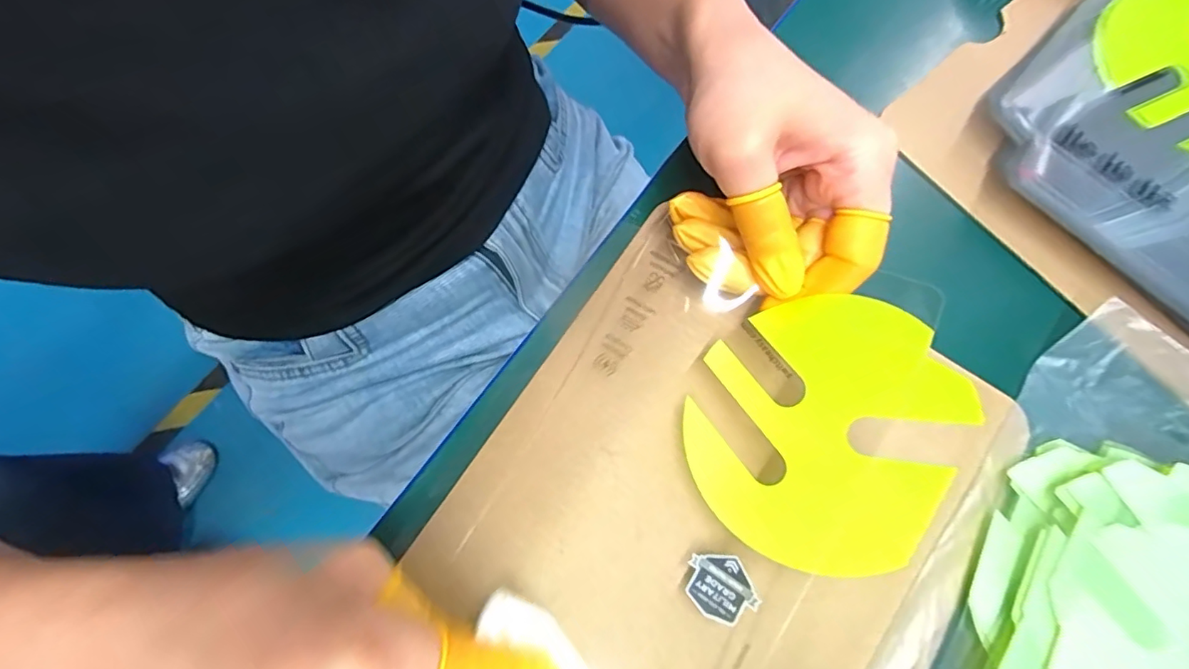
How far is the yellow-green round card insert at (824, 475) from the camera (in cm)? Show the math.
Edges: (682, 420), (984, 420)
Physical size ≈ 10.8 cm
Size in pixels = 984 - 682 = 302 px
Focal length ≈ 550 px
Depth = focal length × physical size / size in pixels = 550 × 10.8 / 302 = 19.7 cm
